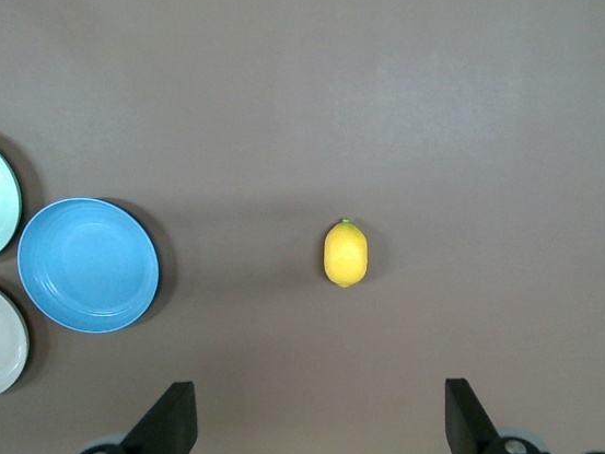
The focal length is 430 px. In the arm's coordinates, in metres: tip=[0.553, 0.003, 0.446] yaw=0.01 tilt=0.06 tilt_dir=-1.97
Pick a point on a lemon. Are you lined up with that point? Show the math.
Lemon: at (345, 241)
Spot straight below the gripper: (346, 220)
Error right in the picture ≈ -0.001 m
Error up in the picture ≈ -0.023 m
Picture right, in the arm's axes = (cos(yaw), sin(yaw)) = (cos(0.01), sin(0.01)) = (1.000, 0.010)
Picture up, in the arm's axes = (-sin(yaw), cos(yaw)) = (-0.010, 1.000)
Move = error right · picture right + error up · picture up = -0.001 · (1.000, 0.010) + (-0.023) · (-0.010, 1.000) = (-0.001, -0.023) m
Goal = tip + move = (0.553, 0.003) + (-0.001, -0.023) = (0.552, -0.020) m
Length of the move = √((-0.001)² + (-0.023)²) = 0.023 m
Lined up (within 0.02 m)? 0.023 ≥ 0.02, so no
